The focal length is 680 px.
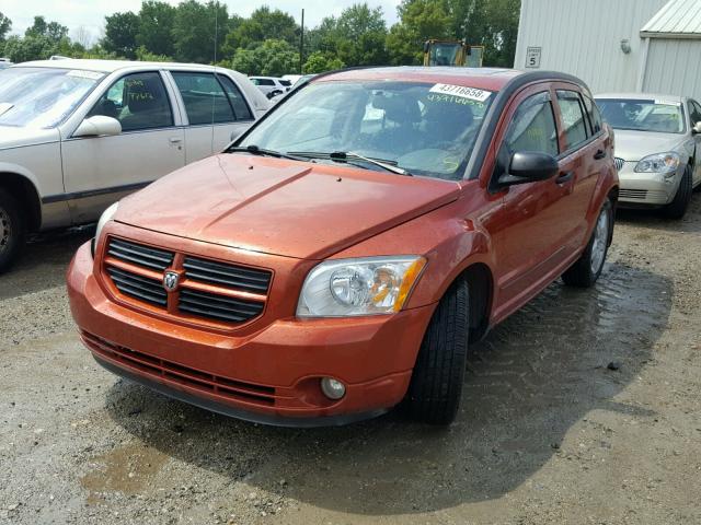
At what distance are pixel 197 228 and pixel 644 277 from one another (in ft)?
15.4

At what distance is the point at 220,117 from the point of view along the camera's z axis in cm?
700

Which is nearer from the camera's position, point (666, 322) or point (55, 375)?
point (55, 375)

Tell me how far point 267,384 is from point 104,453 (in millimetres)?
928

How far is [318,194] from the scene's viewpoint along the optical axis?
3248 mm

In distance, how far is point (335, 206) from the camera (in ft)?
10.1

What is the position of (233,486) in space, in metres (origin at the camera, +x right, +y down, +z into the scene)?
(-0.49, 0.94, 2.83)

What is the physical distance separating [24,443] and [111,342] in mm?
633

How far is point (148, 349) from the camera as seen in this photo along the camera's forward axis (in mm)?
2875

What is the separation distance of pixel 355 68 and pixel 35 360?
276cm

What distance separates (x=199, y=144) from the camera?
6672mm

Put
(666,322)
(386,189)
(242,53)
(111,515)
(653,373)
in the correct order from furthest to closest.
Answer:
(242,53) > (666,322) > (653,373) > (386,189) > (111,515)

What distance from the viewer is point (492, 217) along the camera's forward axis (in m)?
3.49

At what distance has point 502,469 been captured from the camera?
3.02 metres

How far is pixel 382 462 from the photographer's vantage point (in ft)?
10.00

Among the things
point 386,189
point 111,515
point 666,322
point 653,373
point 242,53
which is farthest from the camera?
point 242,53

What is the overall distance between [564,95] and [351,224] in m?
2.63

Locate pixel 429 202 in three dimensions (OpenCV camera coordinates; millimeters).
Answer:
(372, -280, 3168)

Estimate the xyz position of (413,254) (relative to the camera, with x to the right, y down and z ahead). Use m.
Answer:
(0.26, -0.03, 2.84)

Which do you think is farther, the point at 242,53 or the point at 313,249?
the point at 242,53

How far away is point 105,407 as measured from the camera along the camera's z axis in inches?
136

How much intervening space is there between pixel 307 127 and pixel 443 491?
232 cm

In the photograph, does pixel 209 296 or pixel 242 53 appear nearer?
pixel 209 296
